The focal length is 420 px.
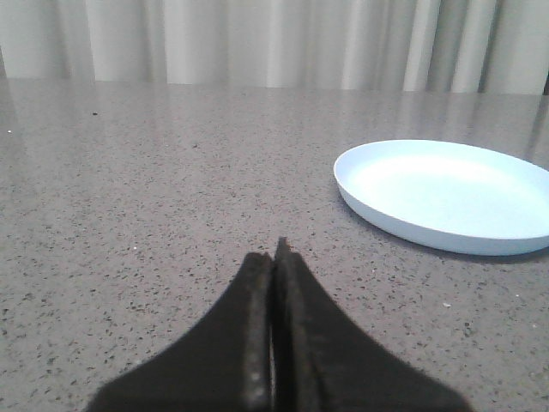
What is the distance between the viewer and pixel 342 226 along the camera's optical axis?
0.306 metres

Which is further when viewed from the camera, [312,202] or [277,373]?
[312,202]

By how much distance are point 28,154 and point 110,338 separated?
29.0 centimetres

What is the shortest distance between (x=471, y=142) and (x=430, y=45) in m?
0.290

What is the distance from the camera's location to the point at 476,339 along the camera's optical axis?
21.0 centimetres

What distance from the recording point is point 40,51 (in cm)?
73.2

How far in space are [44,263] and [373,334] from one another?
0.195m

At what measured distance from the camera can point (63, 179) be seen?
0.365m

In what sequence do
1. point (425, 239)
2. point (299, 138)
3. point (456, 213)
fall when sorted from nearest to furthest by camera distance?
point (425, 239) → point (456, 213) → point (299, 138)

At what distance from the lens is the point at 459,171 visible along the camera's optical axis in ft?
1.330

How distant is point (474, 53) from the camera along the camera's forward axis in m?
0.719

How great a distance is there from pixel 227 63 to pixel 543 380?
0.667m

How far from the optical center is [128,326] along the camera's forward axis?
0.691ft

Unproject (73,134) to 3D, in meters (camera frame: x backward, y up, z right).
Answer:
(-0.475, 0.059, -0.226)

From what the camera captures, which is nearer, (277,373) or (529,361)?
(277,373)

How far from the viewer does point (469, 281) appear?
0.253m

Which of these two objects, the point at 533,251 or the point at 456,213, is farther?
the point at 456,213

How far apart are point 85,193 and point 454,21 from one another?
64.6 cm

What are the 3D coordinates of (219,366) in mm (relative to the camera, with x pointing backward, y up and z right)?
(-65, -28, -9)

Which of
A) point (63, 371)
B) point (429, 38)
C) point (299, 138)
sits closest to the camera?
point (63, 371)

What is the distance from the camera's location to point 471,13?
69.3 centimetres

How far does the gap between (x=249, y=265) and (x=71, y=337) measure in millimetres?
140

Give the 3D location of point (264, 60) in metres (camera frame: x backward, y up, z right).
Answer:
(-0.728, 0.218, -0.018)
